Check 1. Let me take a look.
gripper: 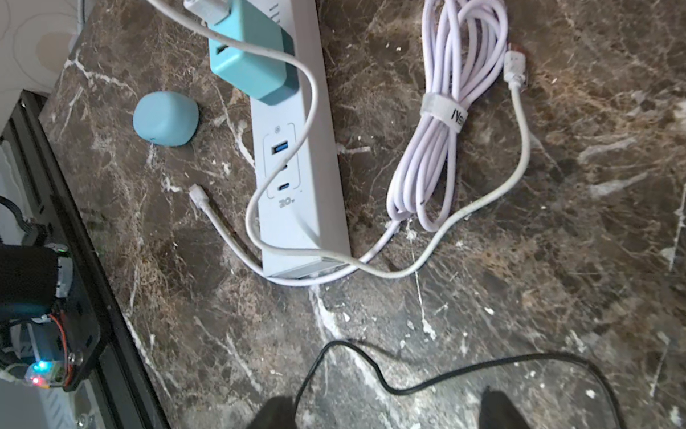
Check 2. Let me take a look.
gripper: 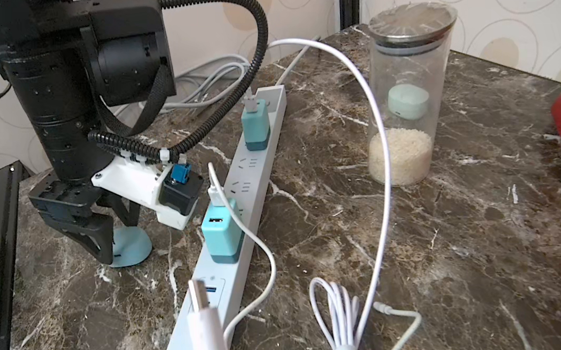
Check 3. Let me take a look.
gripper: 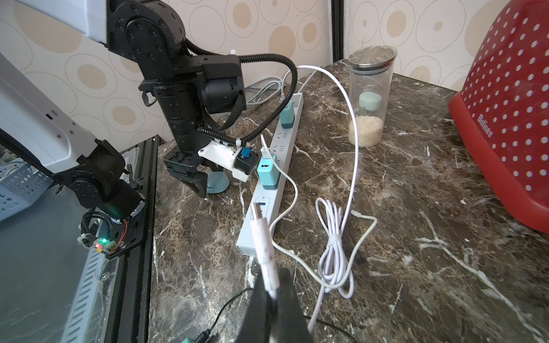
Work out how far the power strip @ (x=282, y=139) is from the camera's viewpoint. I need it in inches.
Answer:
Looks like 16.5 in.
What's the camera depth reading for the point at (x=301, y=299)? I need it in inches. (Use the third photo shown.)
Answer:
The camera is 9.5 in from the point at (x=301, y=299).
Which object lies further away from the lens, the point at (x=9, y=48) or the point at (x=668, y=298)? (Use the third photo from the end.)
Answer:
It would be the point at (x=9, y=48).
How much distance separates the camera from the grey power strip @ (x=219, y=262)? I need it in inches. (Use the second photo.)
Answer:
Its depth is about 12.7 in.
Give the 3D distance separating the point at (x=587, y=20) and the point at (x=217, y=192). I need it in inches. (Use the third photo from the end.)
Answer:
Roughly 10.6 in in a straight line.
